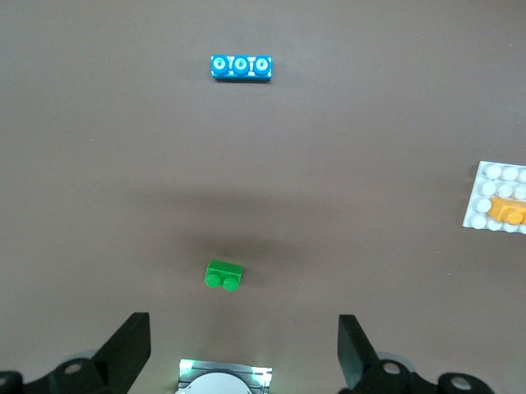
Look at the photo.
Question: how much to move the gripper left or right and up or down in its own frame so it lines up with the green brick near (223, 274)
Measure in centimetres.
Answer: Shift 7 cm left and 11 cm down.

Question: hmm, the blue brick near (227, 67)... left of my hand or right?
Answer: From what I can see, left.

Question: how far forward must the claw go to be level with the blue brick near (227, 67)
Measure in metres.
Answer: Close to 0.34 m.

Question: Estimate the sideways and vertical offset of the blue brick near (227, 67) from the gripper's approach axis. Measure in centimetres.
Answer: It's 5 cm left and 24 cm up in the gripper's frame.

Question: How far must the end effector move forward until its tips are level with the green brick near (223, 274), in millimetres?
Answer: Approx. 411 mm.

